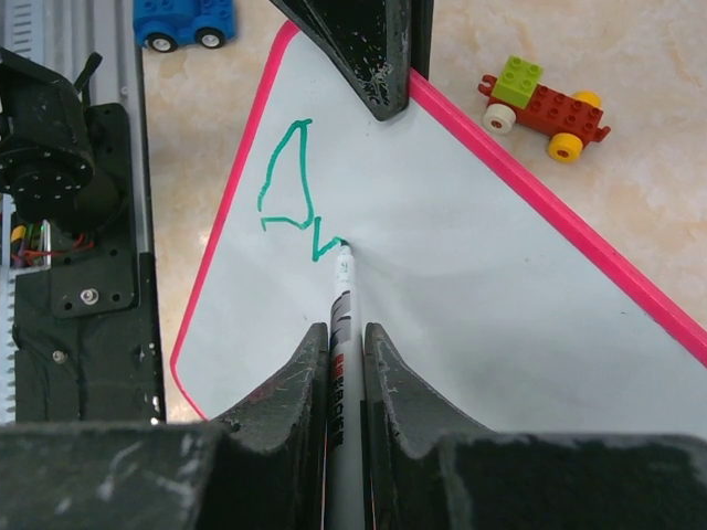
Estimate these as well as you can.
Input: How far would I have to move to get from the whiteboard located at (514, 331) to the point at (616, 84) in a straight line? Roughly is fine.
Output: ~16in.
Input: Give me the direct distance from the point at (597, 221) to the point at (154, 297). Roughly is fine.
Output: ~15in.
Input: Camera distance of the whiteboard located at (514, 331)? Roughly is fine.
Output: ~6in.
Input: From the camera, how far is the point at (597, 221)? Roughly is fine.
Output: ~16in.
